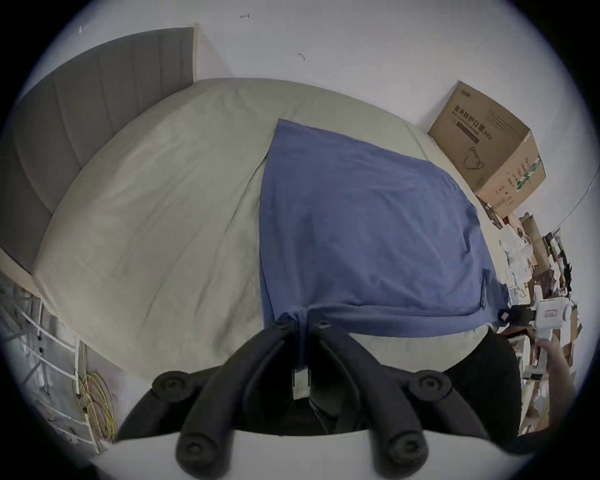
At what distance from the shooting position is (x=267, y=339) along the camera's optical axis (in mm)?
75

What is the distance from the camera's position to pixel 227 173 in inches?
10.19

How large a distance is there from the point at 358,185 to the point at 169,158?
14.33 inches

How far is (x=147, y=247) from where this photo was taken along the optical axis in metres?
0.17

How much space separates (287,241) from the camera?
22.0 centimetres

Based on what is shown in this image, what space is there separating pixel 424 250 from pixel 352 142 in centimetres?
31.6

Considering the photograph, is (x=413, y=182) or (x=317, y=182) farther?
(x=413, y=182)

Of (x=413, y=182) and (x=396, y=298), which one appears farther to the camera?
(x=413, y=182)

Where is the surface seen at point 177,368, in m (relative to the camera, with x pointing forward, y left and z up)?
(0.123, 0.127, -0.132)

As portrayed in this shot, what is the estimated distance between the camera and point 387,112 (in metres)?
0.80

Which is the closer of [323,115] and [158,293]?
[158,293]

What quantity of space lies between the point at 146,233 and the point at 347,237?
28.0cm

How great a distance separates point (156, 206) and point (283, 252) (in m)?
0.20

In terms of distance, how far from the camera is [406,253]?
254 mm

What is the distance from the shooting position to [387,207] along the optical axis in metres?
0.29

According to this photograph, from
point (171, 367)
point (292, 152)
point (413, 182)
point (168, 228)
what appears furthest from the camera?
point (413, 182)

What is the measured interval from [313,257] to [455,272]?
11.82 inches

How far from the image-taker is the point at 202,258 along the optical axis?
189 mm

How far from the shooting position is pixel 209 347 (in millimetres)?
145

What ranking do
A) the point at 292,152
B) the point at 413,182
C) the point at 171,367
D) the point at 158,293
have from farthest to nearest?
1. the point at 413,182
2. the point at 292,152
3. the point at 158,293
4. the point at 171,367

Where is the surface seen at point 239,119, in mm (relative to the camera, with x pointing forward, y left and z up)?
(363, 151, 305)

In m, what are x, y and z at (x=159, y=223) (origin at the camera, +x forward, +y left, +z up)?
(0.194, 0.193, 0.024)

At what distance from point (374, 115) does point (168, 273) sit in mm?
922
